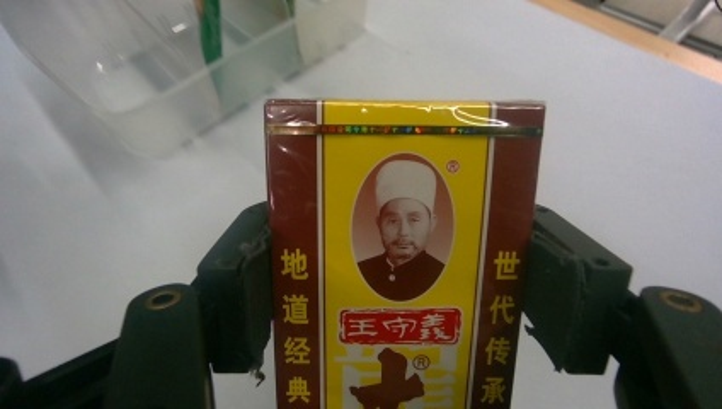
<question>Any idea how far the surface at (x=368, y=229) is from the surface at (x=663, y=142)?</question>
<answer>11 in</answer>
<question>What's the z-distance of the surface at (x=368, y=229) from the camera?</question>
<answer>3 in</answer>
<question>How much greater is the camera distance to the surface at (x=584, y=138) than to the box at (x=404, y=212)?</question>
<answer>7 in</answer>
<question>hey which is further back, the surface at (x=259, y=125) or the surface at (x=166, y=302)</question>
<answer>the surface at (x=259, y=125)</answer>
<question>For this image, determine the depth of the surface at (x=143, y=200).</question>
<answer>10 in</answer>
<question>Checking: how far is the surface at (x=259, y=125) from the box at (x=404, y=212)?</question>
<answer>9 in</answer>
<question>Find the depth of the surface at (x=171, y=217).</question>
<answer>9 in</answer>
